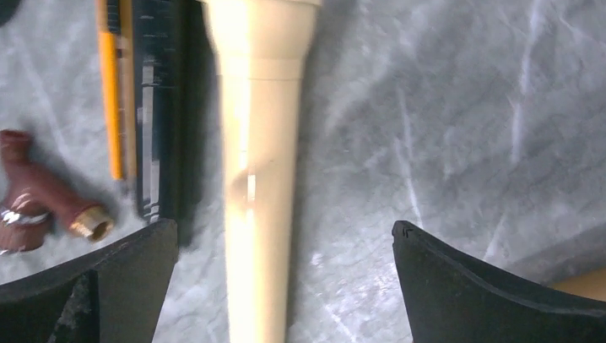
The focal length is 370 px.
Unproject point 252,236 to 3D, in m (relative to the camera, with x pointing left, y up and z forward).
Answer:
(0.024, -0.031, 0.176)

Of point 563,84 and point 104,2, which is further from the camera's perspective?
point 104,2

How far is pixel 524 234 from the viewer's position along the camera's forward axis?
159 mm

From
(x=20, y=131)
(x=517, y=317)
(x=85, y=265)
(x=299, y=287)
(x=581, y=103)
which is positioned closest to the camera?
(x=517, y=317)

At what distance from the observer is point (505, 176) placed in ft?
0.513

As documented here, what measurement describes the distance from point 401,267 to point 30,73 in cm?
27.7

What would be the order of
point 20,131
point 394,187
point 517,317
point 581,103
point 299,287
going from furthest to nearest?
point 20,131 → point 299,287 → point 394,187 → point 581,103 → point 517,317

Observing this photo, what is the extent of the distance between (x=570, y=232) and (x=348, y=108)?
0.108 metres

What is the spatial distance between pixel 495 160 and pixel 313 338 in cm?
14.0

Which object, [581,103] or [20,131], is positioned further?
[20,131]

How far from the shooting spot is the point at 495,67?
149 mm

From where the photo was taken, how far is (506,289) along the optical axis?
0.255 feet

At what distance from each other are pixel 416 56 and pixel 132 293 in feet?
0.464

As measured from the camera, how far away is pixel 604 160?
14.2cm

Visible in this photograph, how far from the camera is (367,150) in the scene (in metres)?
0.176

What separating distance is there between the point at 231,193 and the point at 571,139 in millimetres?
144

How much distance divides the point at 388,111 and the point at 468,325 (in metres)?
0.107

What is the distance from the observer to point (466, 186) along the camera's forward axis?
6.42 inches

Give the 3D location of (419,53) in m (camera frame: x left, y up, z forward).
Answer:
(-0.050, 0.050, 0.158)

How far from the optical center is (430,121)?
16.3 centimetres

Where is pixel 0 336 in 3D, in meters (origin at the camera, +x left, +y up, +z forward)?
(0.051, -0.028, 0.060)

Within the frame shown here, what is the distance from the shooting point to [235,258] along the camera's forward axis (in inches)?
7.22

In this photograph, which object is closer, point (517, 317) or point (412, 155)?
point (517, 317)
